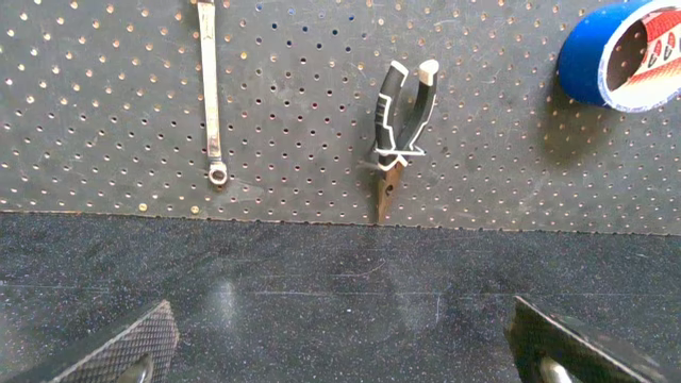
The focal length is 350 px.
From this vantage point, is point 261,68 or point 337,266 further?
point 337,266

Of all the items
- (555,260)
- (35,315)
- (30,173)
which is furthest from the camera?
(555,260)

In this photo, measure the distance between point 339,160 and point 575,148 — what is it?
259 mm

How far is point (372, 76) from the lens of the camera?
319 mm

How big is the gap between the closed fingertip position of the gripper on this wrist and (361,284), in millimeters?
231

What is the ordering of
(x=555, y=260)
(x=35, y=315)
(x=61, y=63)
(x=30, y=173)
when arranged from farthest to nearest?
(x=555, y=260), (x=30, y=173), (x=61, y=63), (x=35, y=315)

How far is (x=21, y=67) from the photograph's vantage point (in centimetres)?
29.2

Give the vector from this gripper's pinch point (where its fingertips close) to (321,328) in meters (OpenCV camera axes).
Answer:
(-0.009, 0.072, 0.178)

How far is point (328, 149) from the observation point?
0.35 meters

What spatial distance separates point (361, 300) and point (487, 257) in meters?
0.16

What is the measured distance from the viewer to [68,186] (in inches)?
13.59

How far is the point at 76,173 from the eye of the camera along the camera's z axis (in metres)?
0.34

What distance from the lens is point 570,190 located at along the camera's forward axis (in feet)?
1.31

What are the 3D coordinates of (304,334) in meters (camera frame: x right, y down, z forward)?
(-0.022, 0.111, 0.268)

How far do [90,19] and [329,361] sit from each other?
33.0 centimetres

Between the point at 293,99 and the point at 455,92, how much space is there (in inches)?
6.19

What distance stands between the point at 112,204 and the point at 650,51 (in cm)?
53.3

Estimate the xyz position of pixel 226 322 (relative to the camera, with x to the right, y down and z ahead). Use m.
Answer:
(-0.084, 0.102, 0.269)

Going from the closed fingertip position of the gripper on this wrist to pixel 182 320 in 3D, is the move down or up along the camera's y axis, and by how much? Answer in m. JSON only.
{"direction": "down", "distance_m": 0.064}

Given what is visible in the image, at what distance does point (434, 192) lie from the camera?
1.272 feet

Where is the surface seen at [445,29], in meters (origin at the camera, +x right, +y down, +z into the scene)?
(0.100, -0.145, 0.304)

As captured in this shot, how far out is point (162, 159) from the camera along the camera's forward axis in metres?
0.34

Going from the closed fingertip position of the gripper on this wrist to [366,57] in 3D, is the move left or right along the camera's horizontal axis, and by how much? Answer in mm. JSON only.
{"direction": "right", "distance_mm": 30}

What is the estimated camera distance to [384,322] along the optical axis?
285mm

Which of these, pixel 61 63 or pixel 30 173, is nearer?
pixel 61 63

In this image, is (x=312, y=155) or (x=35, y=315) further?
(x=312, y=155)

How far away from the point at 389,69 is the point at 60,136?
310mm
